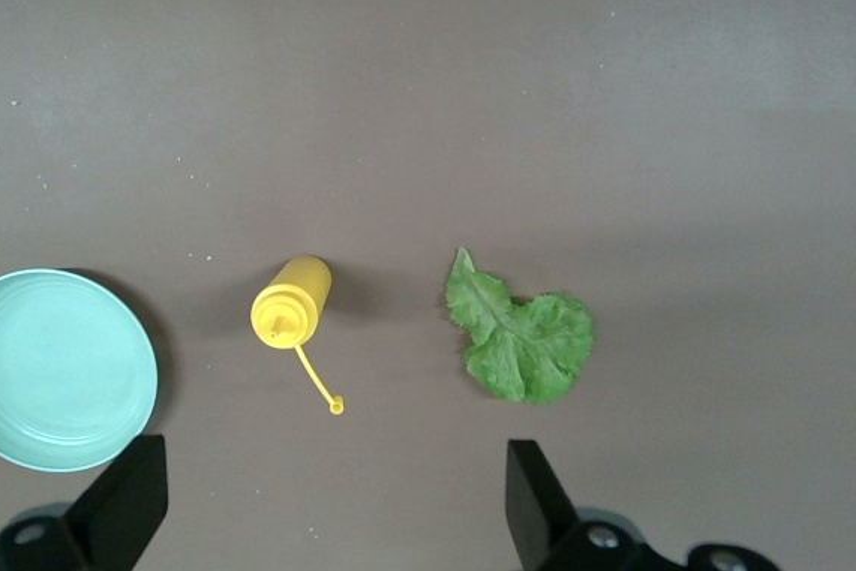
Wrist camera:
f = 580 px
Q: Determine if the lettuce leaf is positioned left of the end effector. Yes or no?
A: No
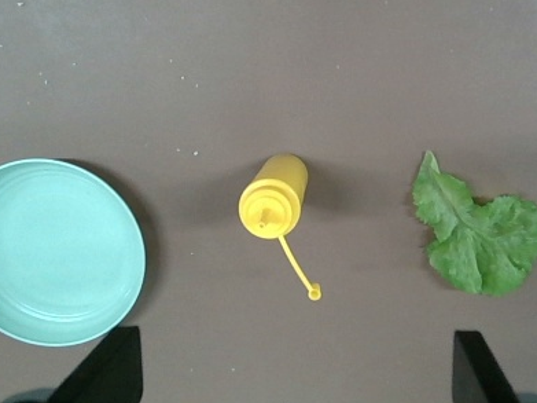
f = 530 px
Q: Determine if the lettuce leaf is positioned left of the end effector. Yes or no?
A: No
